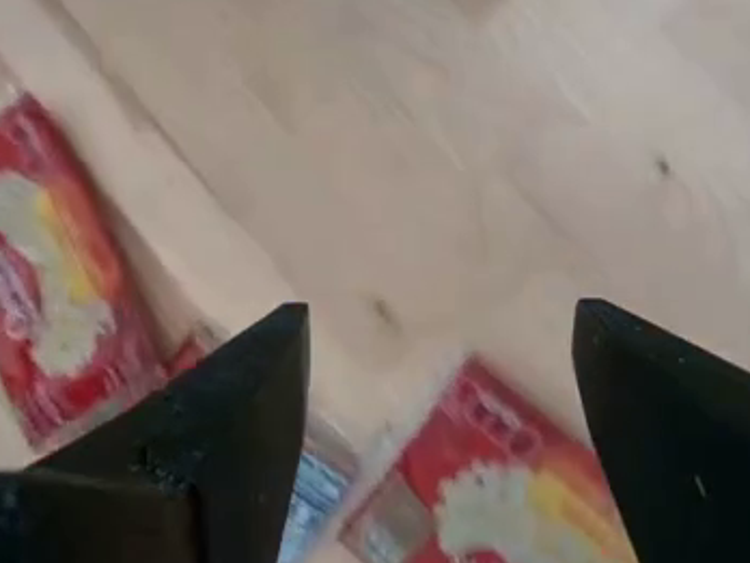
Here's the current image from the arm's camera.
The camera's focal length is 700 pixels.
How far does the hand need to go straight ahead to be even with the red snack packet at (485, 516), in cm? 12.3 cm
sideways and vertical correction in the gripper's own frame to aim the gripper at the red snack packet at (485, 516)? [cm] right by 3.6 cm and down by 15.8 cm
